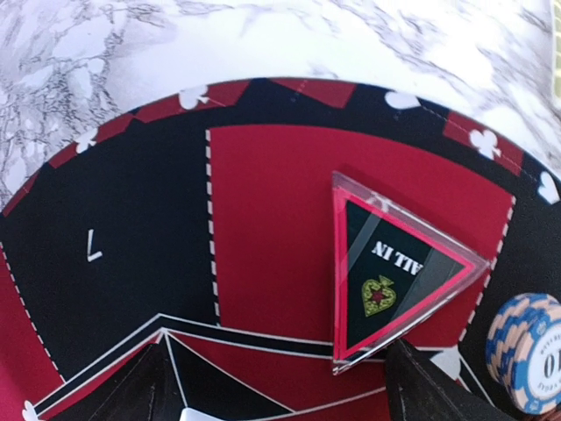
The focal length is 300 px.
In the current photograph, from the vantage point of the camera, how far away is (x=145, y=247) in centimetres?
11.4

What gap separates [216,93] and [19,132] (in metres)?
0.138

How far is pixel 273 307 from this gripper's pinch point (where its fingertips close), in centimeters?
2.0

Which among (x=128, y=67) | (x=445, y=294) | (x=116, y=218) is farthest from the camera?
(x=128, y=67)

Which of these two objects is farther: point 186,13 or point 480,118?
point 186,13

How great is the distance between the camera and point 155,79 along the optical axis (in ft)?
0.443

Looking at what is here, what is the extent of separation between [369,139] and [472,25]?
109 millimetres

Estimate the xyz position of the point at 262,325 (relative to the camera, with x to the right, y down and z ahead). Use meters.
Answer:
(-0.004, 0.042, 0.103)

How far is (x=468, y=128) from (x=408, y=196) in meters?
0.046

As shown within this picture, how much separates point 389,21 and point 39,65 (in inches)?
9.08

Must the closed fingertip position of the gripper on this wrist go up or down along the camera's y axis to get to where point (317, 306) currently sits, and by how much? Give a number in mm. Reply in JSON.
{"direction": "up", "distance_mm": 17}

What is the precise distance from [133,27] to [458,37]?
0.187 meters

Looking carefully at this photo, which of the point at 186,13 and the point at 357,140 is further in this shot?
the point at 186,13

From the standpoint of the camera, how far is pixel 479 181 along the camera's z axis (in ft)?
0.345

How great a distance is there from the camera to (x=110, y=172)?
0.123 metres

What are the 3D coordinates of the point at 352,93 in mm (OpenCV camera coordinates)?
(34, -49, 119)

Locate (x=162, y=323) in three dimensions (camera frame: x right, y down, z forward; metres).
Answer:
(-0.043, 0.044, 0.106)

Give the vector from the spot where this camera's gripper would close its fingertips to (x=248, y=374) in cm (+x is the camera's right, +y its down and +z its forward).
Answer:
(-1.0, 0.9, 0.5)

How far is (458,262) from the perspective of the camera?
3.79 inches

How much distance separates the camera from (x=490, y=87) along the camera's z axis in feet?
0.381

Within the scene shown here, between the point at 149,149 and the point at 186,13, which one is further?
the point at 186,13

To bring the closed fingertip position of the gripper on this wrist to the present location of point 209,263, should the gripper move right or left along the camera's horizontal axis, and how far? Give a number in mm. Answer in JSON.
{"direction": "left", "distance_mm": 25}

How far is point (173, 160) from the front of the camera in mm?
121

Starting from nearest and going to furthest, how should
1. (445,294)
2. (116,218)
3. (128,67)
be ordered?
(445,294) < (116,218) < (128,67)

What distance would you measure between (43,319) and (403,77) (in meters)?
0.207

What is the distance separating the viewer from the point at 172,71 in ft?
0.442

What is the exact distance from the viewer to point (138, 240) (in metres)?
0.115
